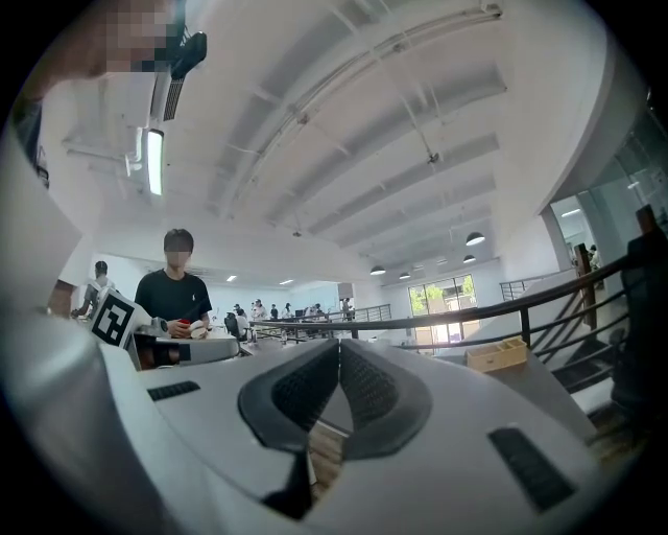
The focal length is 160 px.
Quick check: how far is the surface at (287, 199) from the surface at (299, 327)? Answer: Around 2.82 m.
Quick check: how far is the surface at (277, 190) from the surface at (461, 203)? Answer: Around 5.00 m.
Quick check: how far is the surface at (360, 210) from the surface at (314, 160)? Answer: Around 1.89 m.
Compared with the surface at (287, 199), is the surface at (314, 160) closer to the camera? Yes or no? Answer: Yes.
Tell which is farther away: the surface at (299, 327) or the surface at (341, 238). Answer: The surface at (341, 238).
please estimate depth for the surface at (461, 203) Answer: Around 3.80 m.
